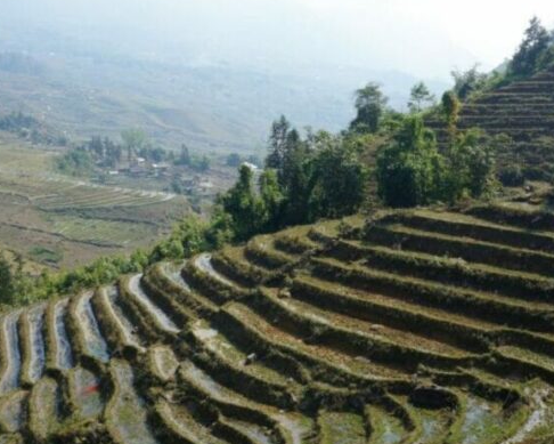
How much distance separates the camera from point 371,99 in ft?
230

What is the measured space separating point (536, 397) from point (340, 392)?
563 centimetres

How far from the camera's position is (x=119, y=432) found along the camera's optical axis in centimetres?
2411

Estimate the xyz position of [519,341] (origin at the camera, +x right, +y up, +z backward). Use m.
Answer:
(7.53, -3.71, -24.32)

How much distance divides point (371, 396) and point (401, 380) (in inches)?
41.7

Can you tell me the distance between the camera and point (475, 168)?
4149cm

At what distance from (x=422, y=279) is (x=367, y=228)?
523cm

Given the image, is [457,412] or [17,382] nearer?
[457,412]

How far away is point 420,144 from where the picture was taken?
4543 cm

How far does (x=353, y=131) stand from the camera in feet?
223

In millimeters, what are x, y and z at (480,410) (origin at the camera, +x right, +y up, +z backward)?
(5585, -5172, -21512)

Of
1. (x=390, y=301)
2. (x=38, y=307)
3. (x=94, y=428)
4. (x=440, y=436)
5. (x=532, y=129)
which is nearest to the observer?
(x=440, y=436)

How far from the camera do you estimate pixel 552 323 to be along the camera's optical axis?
24.8m

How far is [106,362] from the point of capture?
30483 millimetres

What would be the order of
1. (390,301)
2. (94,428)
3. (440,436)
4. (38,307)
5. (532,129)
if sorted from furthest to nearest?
(532,129) → (38,307) → (390,301) → (94,428) → (440,436)

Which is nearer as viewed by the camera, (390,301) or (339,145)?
(390,301)

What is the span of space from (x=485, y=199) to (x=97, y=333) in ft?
64.7

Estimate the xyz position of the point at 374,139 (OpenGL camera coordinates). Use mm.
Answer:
(7700, 6534, -59983)

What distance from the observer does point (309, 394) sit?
24167mm

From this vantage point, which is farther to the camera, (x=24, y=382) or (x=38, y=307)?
(x=38, y=307)

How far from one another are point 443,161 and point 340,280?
53.4 ft

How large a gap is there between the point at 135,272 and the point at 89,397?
20.3m

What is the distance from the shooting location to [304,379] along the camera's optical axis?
81.4 feet
